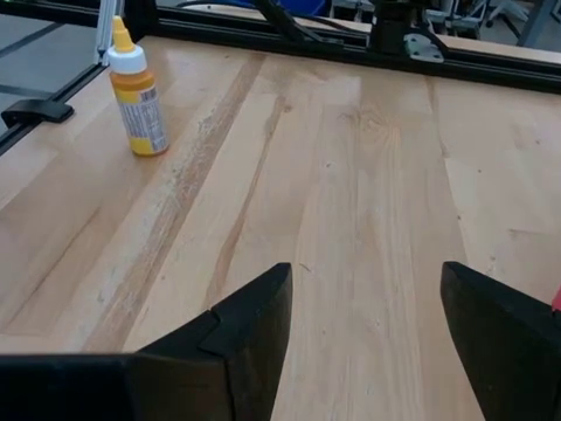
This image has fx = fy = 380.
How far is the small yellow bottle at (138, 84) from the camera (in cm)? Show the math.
Actual size ≈ 3.2 cm
Endpoints: (115, 91), (153, 80)
Apparent size = √((153 − 115)² + (91 − 80)²) = 40 px
Distance from the camera = focal length × actual size / apparent size = 380 × 3.2 / 40 = 30.4 cm
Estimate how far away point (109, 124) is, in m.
0.390
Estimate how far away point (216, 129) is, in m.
0.405
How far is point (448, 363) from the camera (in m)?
0.246
